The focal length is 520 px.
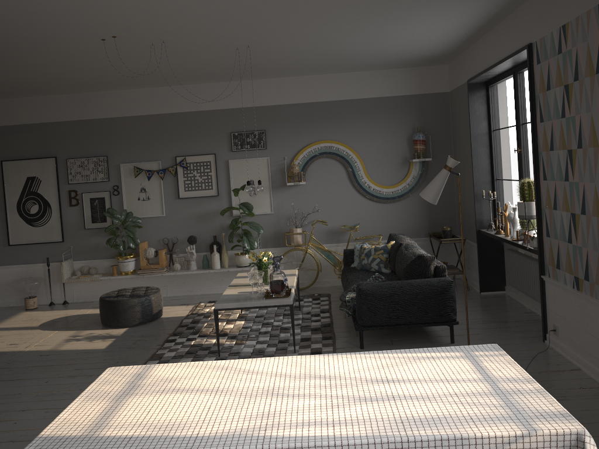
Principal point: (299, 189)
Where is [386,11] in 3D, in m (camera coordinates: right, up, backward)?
(0.76, 1.55, -4.53)

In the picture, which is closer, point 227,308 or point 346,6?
point 346,6

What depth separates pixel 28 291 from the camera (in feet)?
23.4

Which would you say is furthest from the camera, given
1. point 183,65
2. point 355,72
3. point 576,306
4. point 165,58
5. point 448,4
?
point 355,72

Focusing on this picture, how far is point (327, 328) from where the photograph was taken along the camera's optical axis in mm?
5364

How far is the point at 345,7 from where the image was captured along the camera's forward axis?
4311 mm

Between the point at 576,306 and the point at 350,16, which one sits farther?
the point at 350,16

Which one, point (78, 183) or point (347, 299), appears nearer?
point (347, 299)

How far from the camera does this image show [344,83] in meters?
7.28

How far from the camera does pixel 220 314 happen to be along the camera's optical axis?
6.18 m

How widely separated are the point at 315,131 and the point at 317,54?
1.51 meters

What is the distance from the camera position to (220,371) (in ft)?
7.69

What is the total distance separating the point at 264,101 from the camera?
24.0 feet

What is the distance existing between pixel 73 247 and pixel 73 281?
0.56m

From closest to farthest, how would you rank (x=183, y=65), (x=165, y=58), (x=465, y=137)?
(x=165, y=58)
(x=183, y=65)
(x=465, y=137)

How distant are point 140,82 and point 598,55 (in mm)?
5423

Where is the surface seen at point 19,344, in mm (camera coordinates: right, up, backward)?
(-3062, -1692, -5650)

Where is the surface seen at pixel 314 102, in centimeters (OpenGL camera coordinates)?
(21, 122, -731)

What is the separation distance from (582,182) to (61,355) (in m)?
4.97

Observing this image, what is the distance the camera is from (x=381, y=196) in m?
7.29

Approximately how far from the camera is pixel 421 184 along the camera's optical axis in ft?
24.0

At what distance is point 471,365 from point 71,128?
22.2 feet

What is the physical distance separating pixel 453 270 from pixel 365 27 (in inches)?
134
